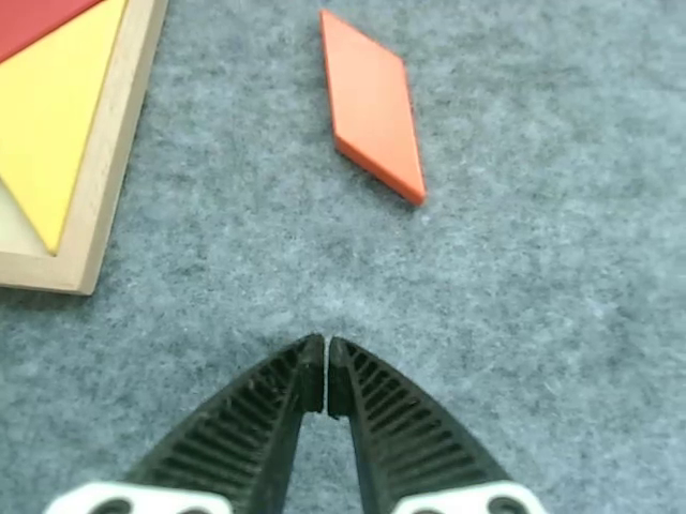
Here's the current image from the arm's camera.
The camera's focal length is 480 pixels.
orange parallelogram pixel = (374,104)
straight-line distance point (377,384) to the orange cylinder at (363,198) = Orange cylinder not visible
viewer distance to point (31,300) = 15.0 cm
